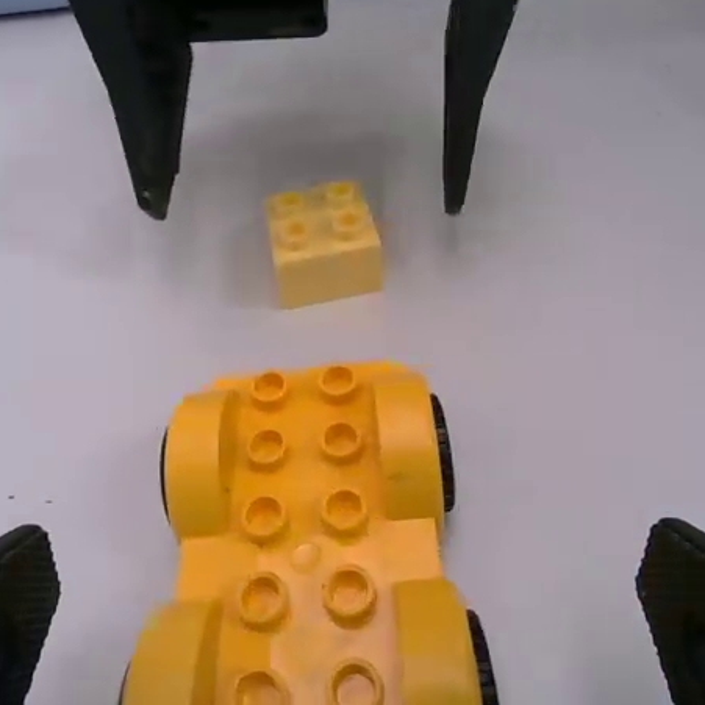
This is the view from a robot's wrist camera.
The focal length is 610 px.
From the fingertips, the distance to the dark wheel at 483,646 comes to 30 millimeters.
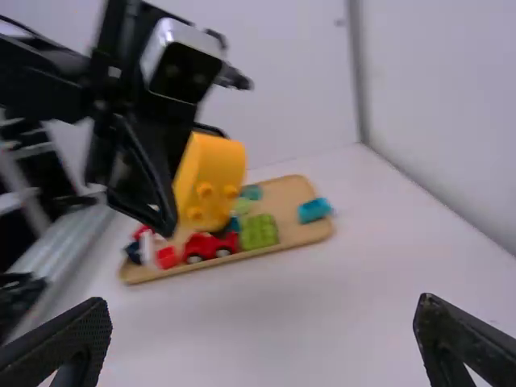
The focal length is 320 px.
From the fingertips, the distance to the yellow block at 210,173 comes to 94 millimeters.
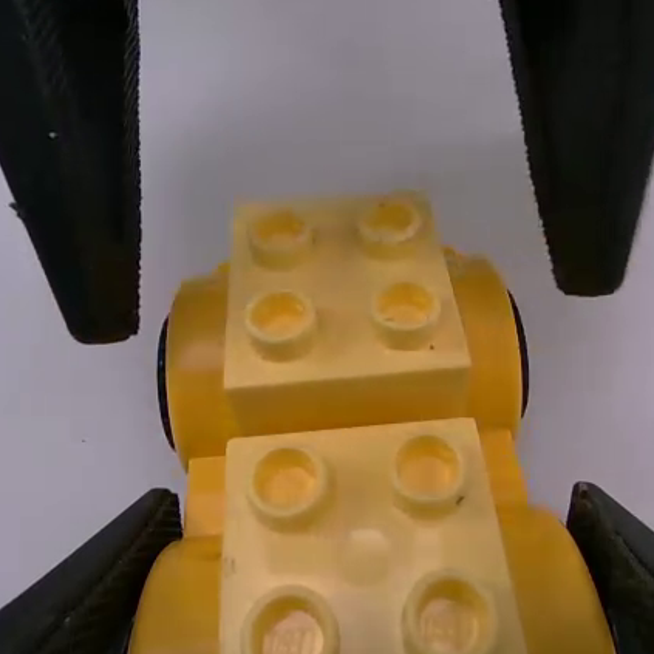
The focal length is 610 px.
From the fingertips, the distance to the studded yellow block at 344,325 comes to 34 millimeters.
